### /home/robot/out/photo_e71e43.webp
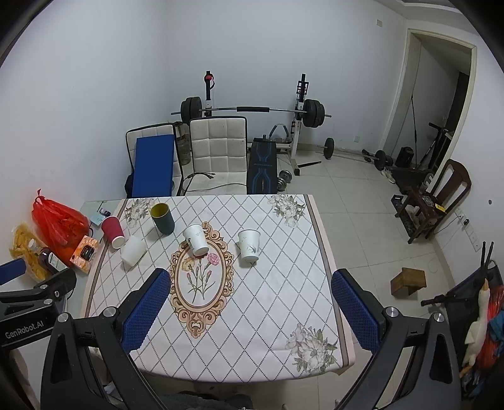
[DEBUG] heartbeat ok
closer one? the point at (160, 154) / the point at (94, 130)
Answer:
point at (94, 130)
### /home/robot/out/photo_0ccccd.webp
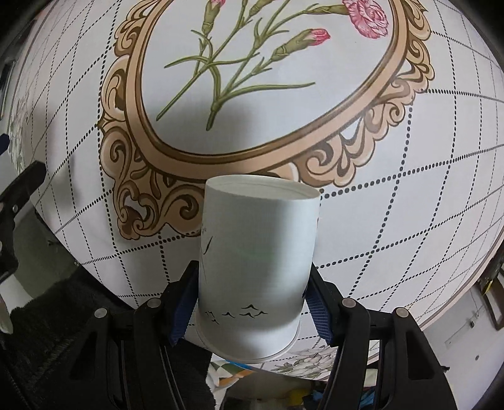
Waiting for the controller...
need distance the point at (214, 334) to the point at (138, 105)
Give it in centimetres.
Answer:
14.4
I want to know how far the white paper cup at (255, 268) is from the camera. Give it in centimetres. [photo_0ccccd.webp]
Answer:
7.3
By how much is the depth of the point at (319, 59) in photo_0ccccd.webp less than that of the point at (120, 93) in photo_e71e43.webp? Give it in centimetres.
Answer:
87.6
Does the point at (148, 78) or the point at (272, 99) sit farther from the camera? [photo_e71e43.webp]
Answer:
point at (272, 99)
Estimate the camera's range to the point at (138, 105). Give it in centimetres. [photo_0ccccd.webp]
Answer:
9.5
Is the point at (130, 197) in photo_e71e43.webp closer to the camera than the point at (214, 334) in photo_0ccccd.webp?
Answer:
Nope.
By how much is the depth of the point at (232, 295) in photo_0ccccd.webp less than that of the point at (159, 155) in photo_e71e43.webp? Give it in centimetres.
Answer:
111.3
